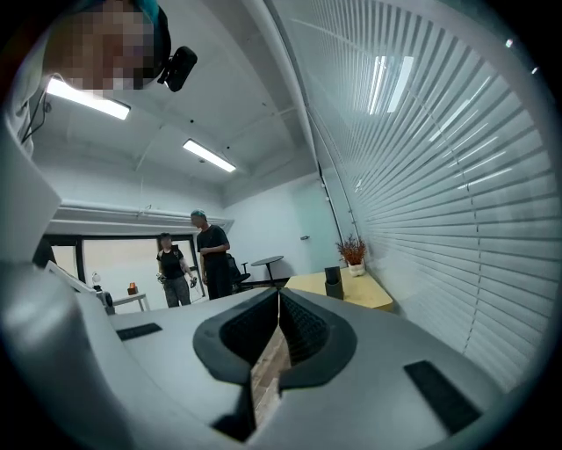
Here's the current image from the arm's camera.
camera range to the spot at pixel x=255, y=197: 372.7 centimetres
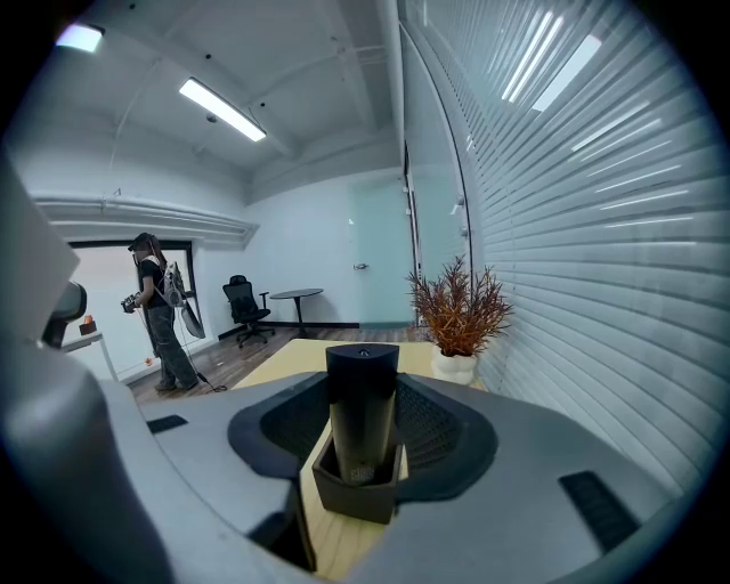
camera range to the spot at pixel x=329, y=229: 265.5 centimetres
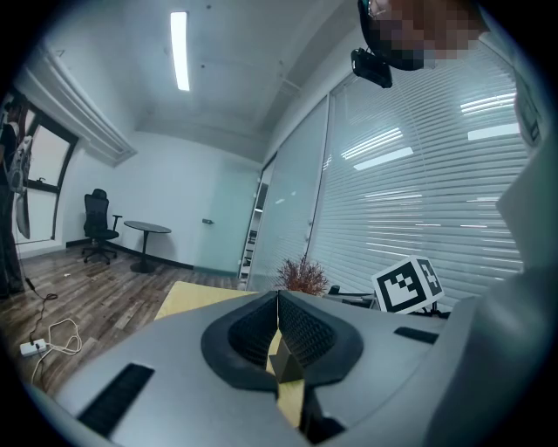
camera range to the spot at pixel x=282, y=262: 97.7 centimetres
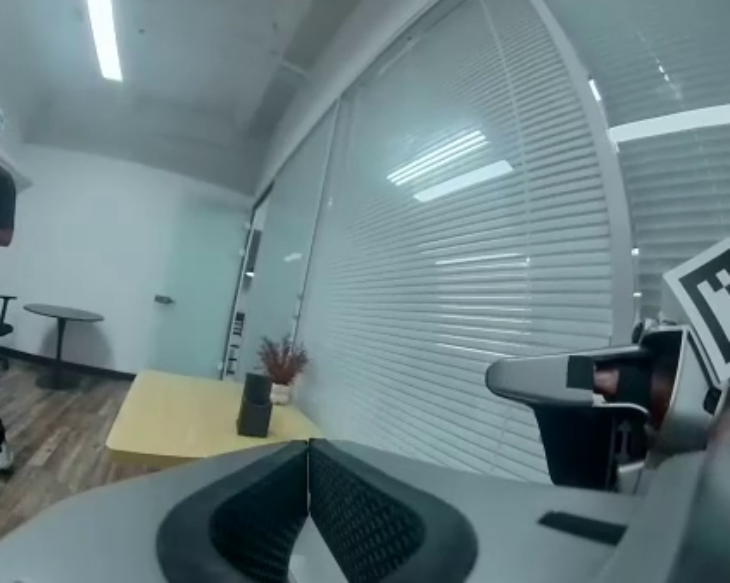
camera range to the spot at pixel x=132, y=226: 213.9 centimetres
